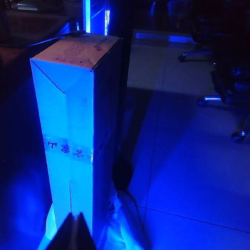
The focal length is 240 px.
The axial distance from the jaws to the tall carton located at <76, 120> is 313 mm.
